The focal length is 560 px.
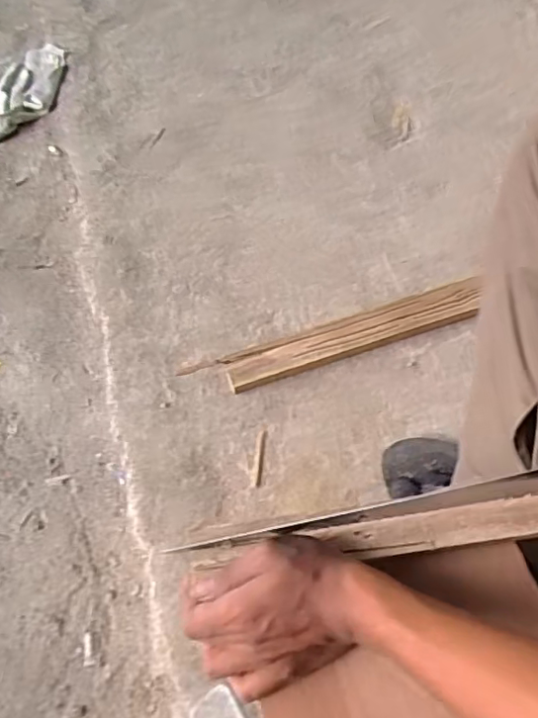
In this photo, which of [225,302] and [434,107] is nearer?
[225,302]

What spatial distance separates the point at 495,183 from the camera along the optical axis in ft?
2.992

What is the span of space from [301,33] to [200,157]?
0.419 meters

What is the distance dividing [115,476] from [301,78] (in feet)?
2.630

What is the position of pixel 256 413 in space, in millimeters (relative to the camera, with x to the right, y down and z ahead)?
(-17, 71, 741)

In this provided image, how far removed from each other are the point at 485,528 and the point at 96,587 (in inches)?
17.72

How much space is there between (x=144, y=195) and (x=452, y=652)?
0.792 meters

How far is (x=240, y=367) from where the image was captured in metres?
0.743

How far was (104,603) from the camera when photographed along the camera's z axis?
660 mm

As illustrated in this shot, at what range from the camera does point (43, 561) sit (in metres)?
0.678

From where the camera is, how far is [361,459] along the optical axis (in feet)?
2.330

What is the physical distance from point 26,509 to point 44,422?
11.3cm

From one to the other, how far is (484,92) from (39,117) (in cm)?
84.0

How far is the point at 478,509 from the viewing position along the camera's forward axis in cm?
44.4

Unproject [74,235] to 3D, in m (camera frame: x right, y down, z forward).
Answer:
(-0.314, -0.199, 0.884)

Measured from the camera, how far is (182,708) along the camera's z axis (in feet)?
1.970

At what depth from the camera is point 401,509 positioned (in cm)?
46.0

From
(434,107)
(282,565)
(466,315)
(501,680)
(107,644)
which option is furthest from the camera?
(434,107)

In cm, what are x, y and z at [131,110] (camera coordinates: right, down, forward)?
(-25.7, -46.2, 100.2)

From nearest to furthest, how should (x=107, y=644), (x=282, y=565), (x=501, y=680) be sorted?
1. (x=501, y=680)
2. (x=282, y=565)
3. (x=107, y=644)

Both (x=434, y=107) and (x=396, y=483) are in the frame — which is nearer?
(x=396, y=483)

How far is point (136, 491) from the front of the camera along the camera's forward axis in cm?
69.8

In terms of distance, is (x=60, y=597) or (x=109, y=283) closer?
(x=60, y=597)
